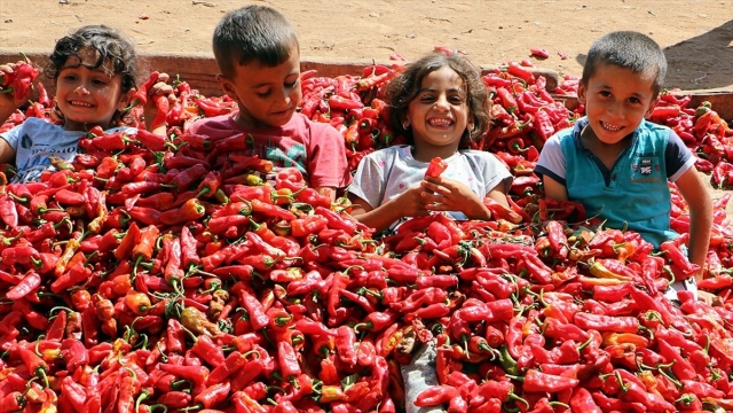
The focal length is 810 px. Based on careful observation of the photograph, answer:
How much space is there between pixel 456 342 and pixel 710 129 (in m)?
3.51

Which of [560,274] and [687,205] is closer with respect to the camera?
[560,274]

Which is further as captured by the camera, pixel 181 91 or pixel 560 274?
pixel 181 91

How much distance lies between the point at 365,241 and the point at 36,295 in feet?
5.17

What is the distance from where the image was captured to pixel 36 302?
3.80 m

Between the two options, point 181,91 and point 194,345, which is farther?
point 181,91

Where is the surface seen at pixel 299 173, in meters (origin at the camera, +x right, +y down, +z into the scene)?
(-0.36, -0.18, 4.42)

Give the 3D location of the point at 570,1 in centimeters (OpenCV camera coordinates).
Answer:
(239, -239, 953)

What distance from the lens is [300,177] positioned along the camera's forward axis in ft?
14.5

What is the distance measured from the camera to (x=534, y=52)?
25.2ft

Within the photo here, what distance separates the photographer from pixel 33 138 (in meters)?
4.96

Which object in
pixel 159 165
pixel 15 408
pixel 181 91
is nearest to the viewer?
pixel 15 408

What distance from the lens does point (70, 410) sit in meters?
3.34

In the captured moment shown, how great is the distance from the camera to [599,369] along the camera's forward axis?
3.30 meters

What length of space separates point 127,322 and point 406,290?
4.12 feet

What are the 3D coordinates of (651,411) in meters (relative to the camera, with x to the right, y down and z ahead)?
(1.13, 0.81, 3.24)

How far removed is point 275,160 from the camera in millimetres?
4590

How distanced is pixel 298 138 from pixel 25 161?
1.66 meters

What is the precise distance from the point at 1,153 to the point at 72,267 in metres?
1.55

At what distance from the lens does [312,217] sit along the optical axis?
3998mm

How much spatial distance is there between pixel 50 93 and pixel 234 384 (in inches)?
146

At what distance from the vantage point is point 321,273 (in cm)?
380

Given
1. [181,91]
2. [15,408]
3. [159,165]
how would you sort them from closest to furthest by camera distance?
[15,408] → [159,165] → [181,91]
